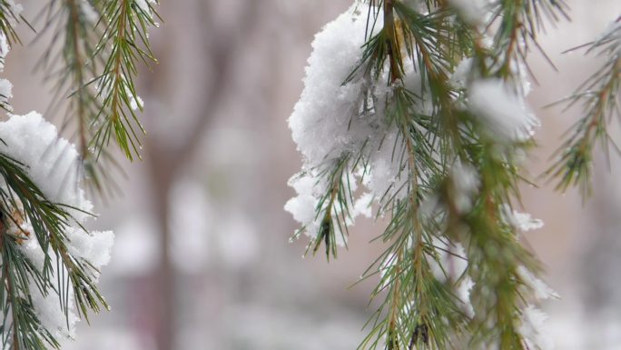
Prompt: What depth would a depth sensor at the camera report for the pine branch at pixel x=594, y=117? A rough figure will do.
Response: 0.47 m

